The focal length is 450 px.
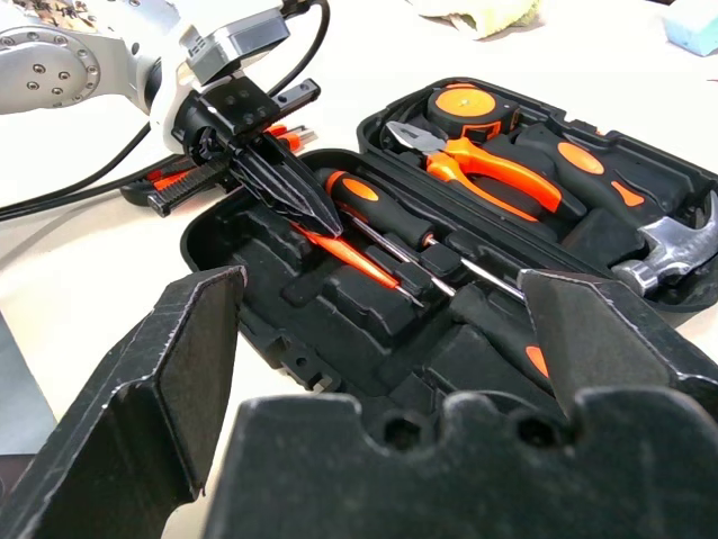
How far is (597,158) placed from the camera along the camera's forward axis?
1.010 feet

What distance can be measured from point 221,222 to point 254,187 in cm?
3.1

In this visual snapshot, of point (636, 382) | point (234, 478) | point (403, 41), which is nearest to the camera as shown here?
point (234, 478)

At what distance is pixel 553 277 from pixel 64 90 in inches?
10.97

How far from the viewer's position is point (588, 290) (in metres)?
0.075

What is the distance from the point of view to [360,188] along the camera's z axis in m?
0.288

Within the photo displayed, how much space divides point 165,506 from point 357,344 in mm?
172

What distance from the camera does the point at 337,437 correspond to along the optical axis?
47 mm

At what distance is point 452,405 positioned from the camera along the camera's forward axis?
51 mm

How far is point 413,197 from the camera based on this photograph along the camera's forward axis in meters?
0.285

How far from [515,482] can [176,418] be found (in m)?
0.045

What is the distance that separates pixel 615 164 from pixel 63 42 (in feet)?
1.117

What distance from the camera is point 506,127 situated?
34.6 cm

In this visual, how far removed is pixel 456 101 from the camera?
1.138 ft

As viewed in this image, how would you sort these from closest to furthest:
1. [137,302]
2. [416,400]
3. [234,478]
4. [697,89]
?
[234,478]
[416,400]
[137,302]
[697,89]

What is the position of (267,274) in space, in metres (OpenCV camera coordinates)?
(-0.054, 0.002, 0.267)

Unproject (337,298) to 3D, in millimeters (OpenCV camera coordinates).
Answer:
(-12, 16, 246)

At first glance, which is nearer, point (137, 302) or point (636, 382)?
point (636, 382)

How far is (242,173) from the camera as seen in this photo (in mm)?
268

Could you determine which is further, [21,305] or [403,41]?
[403,41]

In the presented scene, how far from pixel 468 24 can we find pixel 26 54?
1.455 feet

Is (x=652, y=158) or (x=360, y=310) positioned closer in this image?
(x=360, y=310)

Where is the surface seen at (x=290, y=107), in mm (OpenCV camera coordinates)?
(-41, -98, 271)
